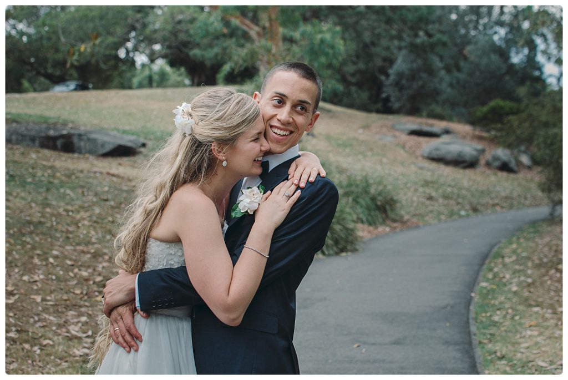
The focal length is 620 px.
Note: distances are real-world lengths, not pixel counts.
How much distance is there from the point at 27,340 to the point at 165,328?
4224 millimetres

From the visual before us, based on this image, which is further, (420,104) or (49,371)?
(420,104)

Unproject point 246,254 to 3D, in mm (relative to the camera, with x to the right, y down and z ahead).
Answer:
(-144, 247, 2365)

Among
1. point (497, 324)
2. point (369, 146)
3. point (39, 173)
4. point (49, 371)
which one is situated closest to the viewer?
point (49, 371)

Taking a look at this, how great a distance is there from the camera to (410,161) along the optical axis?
25.0 m

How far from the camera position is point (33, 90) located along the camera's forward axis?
4866 centimetres

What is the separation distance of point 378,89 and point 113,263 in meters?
32.6

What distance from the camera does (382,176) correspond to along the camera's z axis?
2142 centimetres

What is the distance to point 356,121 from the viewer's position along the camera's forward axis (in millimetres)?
31219

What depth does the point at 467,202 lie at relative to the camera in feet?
65.9

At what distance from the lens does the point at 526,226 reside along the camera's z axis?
611 inches

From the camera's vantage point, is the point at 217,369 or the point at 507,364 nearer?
the point at 217,369

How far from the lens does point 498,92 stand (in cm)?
3603

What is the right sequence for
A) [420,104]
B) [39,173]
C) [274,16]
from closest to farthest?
[39,173] → [274,16] → [420,104]

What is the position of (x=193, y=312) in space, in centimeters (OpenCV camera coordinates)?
(-39, 53, 266)

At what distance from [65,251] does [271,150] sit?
22.3ft

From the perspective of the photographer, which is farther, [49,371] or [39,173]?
[39,173]

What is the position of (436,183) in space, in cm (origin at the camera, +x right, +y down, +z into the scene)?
(546, -24, 2198)

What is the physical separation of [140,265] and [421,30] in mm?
35135

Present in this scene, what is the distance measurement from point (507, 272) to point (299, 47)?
38.6ft

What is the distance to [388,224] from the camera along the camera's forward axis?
1541cm

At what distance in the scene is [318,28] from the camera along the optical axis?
68.7ft

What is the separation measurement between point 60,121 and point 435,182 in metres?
13.0
